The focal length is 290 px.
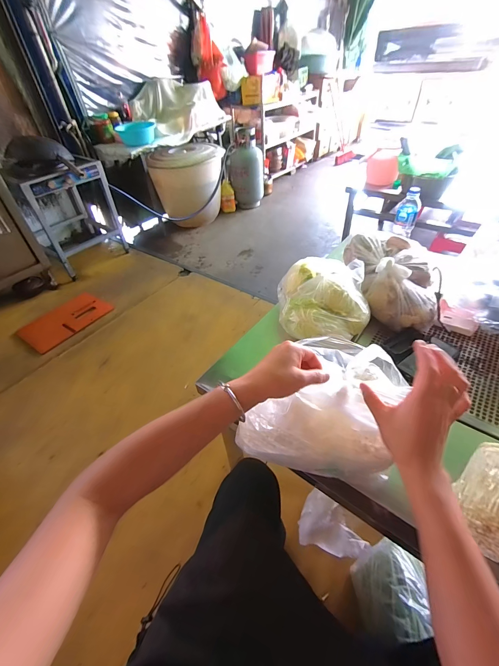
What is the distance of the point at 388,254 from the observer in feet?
2.660

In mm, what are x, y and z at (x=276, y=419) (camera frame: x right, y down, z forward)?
(41, 132, 449)

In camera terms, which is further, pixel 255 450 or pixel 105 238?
pixel 105 238

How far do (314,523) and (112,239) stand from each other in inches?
101.97

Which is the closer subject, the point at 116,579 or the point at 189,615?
the point at 189,615

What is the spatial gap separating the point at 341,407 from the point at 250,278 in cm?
186.2

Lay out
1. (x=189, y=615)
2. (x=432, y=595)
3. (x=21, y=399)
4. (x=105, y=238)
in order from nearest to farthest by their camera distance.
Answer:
(x=432, y=595)
(x=189, y=615)
(x=21, y=399)
(x=105, y=238)

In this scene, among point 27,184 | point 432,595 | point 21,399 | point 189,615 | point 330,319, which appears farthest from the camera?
point 27,184

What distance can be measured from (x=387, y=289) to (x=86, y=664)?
1225 millimetres

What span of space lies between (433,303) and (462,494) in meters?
0.473

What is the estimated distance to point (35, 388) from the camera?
139.3 cm

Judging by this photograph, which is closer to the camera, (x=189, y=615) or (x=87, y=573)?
(x=87, y=573)

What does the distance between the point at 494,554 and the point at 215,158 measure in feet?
9.470

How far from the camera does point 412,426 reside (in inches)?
13.06

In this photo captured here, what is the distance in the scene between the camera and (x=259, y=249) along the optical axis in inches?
98.33

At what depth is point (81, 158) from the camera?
220.6cm

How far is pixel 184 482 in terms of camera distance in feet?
3.466

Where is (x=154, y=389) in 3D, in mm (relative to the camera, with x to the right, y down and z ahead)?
(-437, 256, 1345)

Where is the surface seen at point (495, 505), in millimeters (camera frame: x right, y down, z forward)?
(343, 240, 409)

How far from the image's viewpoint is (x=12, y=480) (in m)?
1.057

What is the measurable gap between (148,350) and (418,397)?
4.443 feet

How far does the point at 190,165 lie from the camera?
8.262ft

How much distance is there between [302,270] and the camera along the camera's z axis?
724mm
